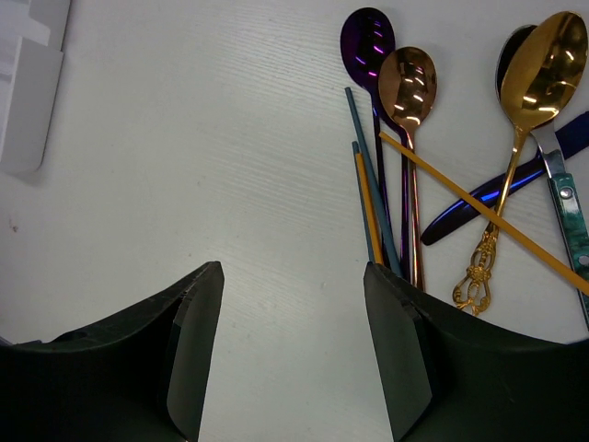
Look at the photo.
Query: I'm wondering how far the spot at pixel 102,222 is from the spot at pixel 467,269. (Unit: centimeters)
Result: Roughly 33.8 centimeters.
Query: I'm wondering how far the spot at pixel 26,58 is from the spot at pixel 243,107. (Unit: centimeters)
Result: Roughly 21.4 centimeters.
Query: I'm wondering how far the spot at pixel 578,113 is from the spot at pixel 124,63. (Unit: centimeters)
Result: Roughly 37.2 centimeters.
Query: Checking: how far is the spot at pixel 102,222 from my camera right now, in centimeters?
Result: Depth: 36.6 centimeters.
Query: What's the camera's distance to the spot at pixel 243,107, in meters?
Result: It's 0.308 meters away.
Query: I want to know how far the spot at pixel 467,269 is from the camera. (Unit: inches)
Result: Around 10.2 inches.
